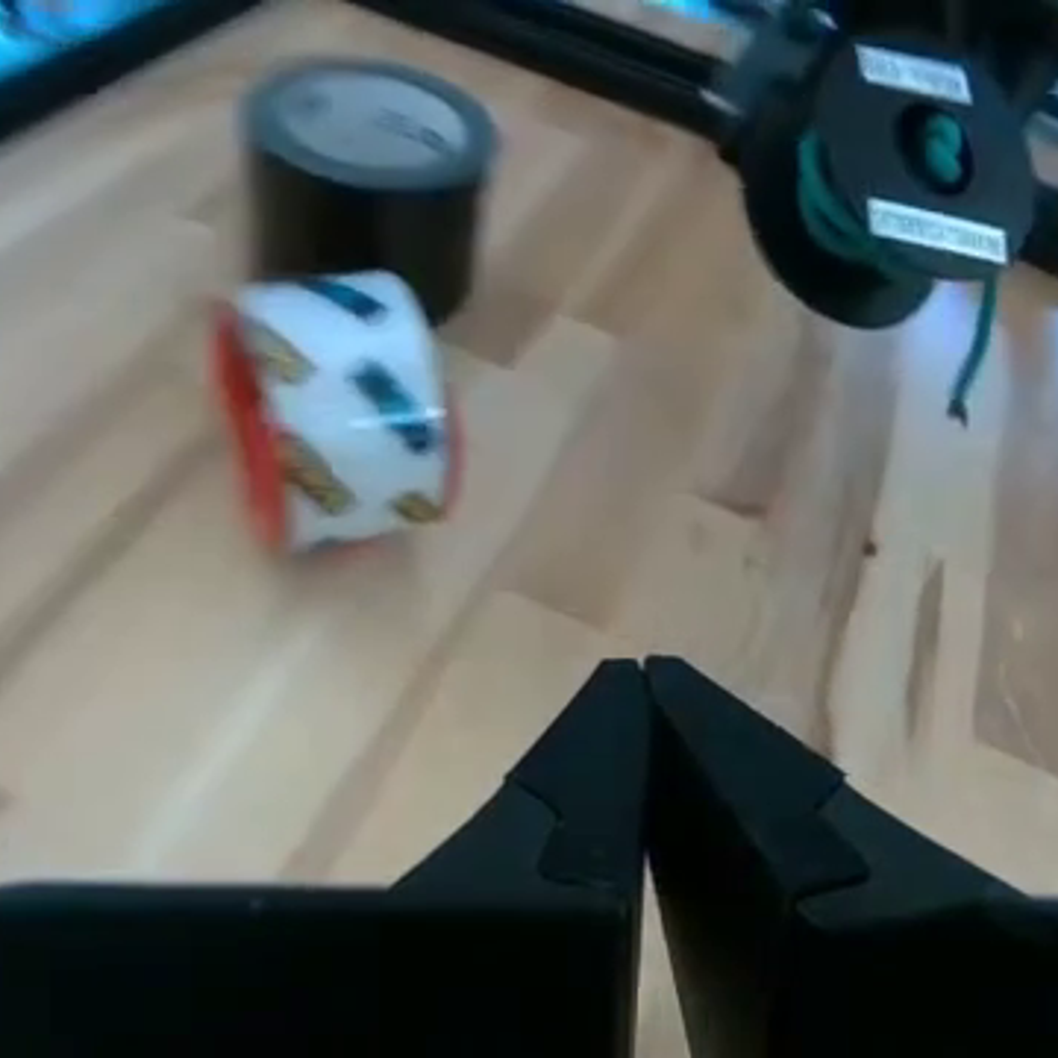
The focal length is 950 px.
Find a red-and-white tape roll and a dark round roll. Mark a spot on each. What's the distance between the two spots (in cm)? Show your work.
Red-and-white tape roll: at (327, 362), depth ≈ 27.8 cm
Dark round roll: at (365, 133), depth ≈ 40.1 cm
Difference in the image plane ≈ 12.0 cm
Depth difference = 40.1 − 27.8 = 12.3 cm
Straight-line distance = √(difference in the image plane² + depth difference²) = √(12.0² + 12.3²) = 17.2 cm
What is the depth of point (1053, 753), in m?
0.346
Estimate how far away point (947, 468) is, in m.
0.441
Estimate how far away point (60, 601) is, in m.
0.310
